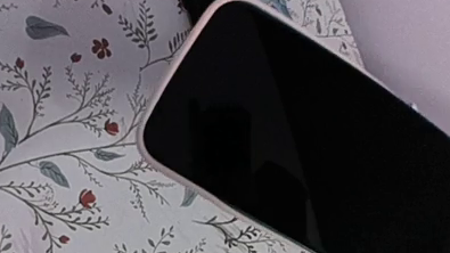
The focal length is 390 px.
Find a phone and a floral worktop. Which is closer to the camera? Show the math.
Phone: pixel (317, 146), depth ≈ 14.3 cm
Floral worktop: pixel (10, 198), depth ≈ 19.7 cm
Comparison: 14.3 < 19.7
Closer: phone
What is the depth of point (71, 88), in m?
0.24
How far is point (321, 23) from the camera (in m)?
0.54
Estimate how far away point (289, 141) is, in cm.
14.2
